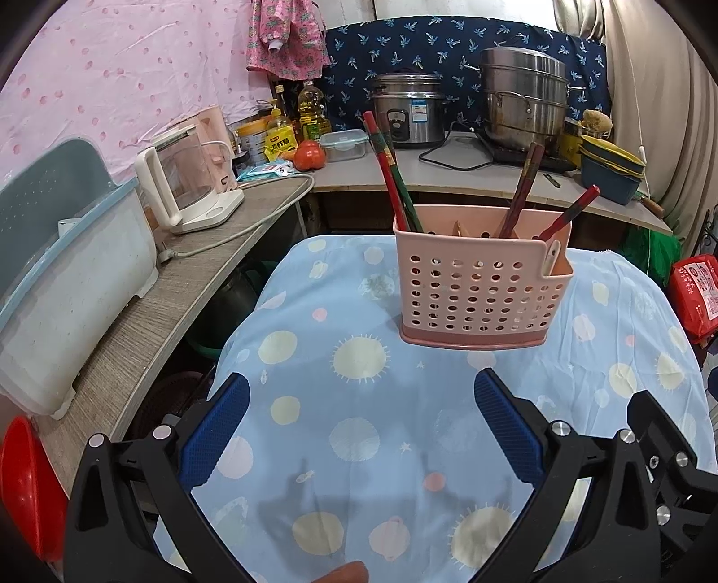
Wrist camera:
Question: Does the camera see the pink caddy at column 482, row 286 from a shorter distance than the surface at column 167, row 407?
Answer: yes

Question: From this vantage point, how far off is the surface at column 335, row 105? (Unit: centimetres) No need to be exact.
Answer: 102 cm

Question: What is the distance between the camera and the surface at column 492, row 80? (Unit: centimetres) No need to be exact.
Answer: 54 cm

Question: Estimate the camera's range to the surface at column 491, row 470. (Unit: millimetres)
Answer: 194 mm

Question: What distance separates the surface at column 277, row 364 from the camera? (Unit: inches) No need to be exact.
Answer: 13 in

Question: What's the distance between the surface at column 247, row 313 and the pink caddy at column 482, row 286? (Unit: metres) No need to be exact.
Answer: 0.55 m

